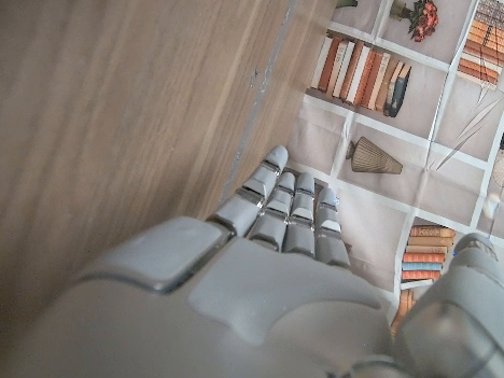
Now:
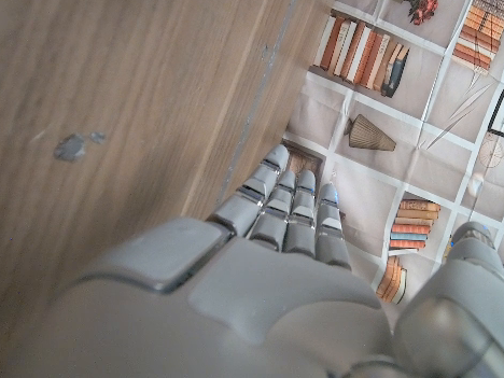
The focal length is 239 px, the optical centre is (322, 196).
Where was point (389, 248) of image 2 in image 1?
[401, 280]
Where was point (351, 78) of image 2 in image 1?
[351, 99]
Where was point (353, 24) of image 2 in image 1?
[351, 43]
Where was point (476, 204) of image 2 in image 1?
[493, 227]
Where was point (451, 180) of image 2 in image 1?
[465, 202]
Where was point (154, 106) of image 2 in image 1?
[86, 163]
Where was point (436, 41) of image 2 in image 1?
[439, 57]
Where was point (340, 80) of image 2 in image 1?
[340, 101]
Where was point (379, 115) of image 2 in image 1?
[383, 137]
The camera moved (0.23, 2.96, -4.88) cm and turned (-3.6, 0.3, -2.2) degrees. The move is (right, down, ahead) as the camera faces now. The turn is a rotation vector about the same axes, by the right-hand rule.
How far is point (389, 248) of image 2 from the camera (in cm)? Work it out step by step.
In image 1: (401, 280)
Lens distortion: small, but non-square pixels can throw off triangulation
Depth by eye ~ 62.0 cm
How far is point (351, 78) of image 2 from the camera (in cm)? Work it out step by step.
In image 1: (351, 99)
Lens distortion: small, but non-square pixels can throw off triangulation
Depth by eye ~ 59.5 cm
